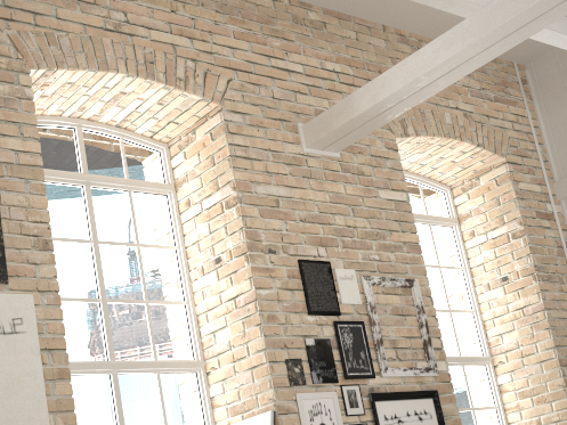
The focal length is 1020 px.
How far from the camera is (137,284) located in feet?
22.4

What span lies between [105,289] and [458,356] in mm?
3503

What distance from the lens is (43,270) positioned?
18.3 feet

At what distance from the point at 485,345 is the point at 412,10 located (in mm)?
2970

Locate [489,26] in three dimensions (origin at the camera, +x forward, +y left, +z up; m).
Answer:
(6.24, -1.23, 1.10)

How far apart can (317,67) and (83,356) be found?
2.93 meters

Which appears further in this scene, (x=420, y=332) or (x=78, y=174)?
(x=420, y=332)

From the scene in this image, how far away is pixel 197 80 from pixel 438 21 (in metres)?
2.70

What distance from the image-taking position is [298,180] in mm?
7226

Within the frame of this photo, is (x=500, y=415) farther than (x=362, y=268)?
Yes

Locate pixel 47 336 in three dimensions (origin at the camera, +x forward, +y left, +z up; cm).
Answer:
(545, 128, -67)

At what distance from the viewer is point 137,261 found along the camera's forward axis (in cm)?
692

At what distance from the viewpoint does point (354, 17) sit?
8.38m

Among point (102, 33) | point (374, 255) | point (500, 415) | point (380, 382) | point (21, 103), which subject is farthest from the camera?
point (500, 415)

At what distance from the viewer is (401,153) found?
8703 millimetres

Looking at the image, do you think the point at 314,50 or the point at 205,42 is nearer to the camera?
the point at 205,42

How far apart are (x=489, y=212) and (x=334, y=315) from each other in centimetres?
277

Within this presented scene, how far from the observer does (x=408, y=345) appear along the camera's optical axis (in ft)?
24.1

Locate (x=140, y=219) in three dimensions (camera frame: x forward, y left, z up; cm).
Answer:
(707, 99, -5)

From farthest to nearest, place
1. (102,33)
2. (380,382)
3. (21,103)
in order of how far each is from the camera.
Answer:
1. (380,382)
2. (102,33)
3. (21,103)

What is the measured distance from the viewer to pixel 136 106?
694 centimetres

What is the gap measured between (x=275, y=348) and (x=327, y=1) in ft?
9.82

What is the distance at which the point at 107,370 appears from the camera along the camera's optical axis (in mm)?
6406
